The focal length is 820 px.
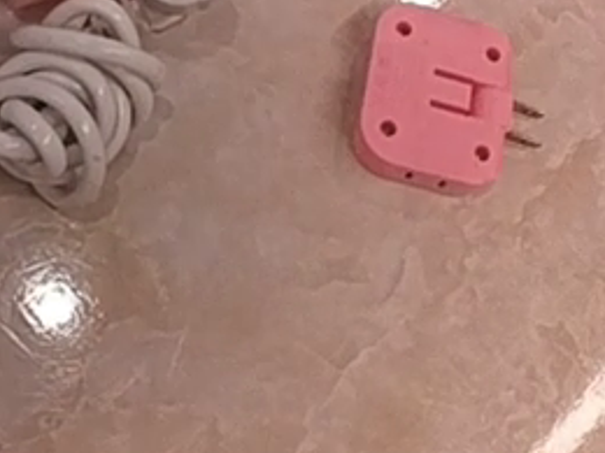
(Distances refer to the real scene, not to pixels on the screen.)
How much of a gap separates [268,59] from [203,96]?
1.13 inches

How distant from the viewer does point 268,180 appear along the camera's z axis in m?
0.289

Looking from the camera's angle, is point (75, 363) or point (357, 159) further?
point (357, 159)

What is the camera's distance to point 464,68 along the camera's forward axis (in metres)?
0.296

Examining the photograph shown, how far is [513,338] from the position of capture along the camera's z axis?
29.3cm

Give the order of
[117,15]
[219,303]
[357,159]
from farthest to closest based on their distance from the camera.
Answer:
[357,159] > [219,303] > [117,15]

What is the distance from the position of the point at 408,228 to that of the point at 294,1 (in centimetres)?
9.6

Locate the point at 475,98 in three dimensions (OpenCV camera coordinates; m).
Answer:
(0.064, -0.045, 0.297)

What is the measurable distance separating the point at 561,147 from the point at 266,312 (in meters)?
0.134

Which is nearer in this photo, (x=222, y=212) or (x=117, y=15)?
(x=117, y=15)

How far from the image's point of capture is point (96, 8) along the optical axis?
24.7 cm

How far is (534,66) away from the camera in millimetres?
321

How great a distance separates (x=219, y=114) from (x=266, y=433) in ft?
0.369

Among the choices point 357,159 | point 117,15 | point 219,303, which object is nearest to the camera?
point 117,15

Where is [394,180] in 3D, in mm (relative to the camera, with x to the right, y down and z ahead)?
(33, -16, 296)

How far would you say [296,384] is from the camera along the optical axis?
275 millimetres

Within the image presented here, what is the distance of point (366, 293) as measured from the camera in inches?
11.27

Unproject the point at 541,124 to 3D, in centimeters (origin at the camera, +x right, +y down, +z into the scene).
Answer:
(9.5, -3.8, 31.5)

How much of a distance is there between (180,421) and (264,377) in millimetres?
31

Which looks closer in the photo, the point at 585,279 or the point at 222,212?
the point at 222,212

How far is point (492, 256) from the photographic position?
29.9cm

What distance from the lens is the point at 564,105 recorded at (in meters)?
0.319

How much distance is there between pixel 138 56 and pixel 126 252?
6.8cm
